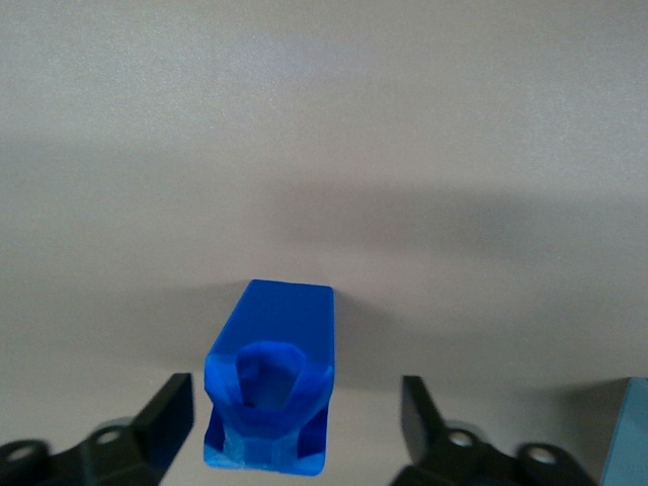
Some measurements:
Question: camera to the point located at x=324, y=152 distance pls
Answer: 19.0cm.

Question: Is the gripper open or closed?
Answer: The gripper is open.

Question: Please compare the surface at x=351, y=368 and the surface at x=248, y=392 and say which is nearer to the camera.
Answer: The surface at x=248, y=392.

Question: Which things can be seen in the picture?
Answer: Blue block-like object, black gripper fingers, part of a light blue object, pale surface

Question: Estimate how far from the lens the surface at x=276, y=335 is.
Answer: 15.0cm.

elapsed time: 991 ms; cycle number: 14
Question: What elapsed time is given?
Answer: The elapsed time is 991 ms.

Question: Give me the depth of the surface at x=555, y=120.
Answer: 18.6cm.

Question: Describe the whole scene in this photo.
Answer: A bright blue, block-like object with a hollow in its front stands on a plain pale grey surface. Two black gripper fingers reach in from the bottom edge, one on each side of it. Part of a lighter blue object shows at the lower right, and soft shadows fall across the surface.

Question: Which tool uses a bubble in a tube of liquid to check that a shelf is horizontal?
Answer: A spirit level

